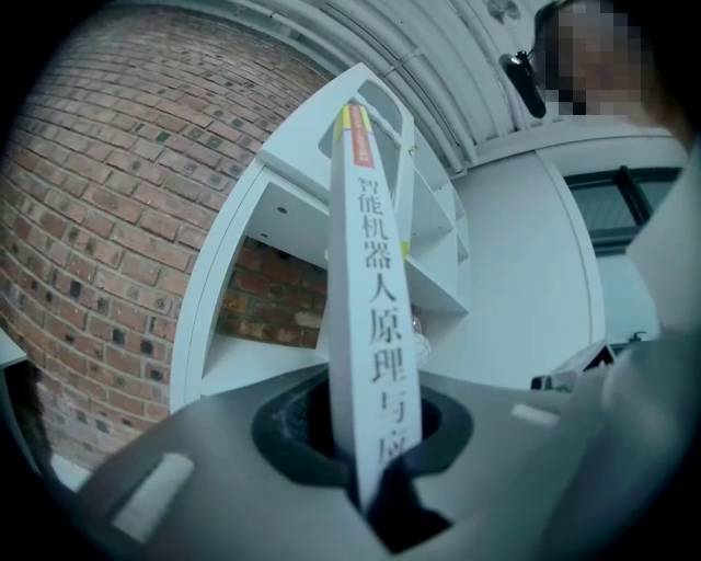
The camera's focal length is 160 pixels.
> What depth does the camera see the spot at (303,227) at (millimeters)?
265 mm
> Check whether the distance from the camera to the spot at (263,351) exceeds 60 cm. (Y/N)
N
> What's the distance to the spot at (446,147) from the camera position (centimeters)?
100.7 cm
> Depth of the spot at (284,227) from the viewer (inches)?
10.8 in
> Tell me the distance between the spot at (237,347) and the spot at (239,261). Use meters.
0.234 m
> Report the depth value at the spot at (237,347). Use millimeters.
260 mm
